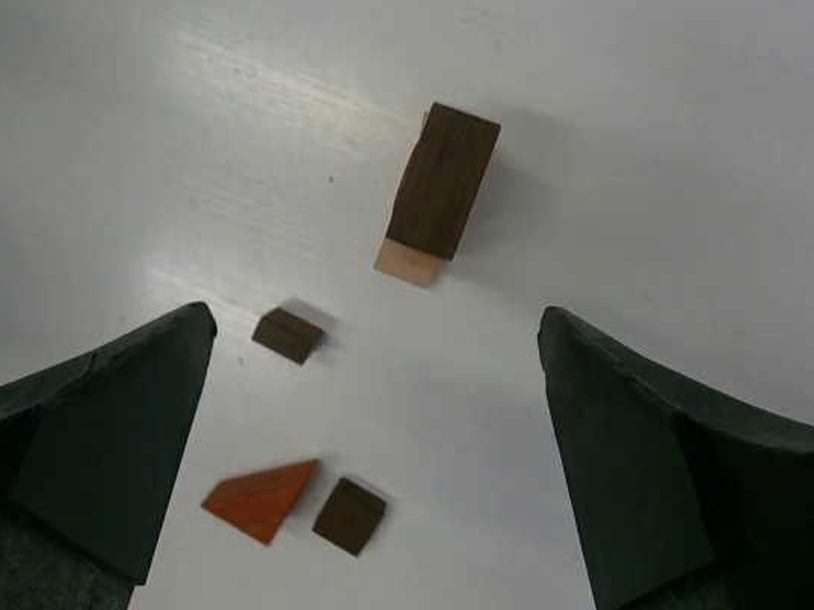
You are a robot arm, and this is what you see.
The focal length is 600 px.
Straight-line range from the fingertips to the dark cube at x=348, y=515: 210mm.
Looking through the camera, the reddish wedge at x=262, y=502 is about 303mm away.
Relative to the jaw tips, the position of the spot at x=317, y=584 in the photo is lower.
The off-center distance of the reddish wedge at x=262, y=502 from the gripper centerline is 63mm left.
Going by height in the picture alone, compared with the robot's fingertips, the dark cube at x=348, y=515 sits lower.
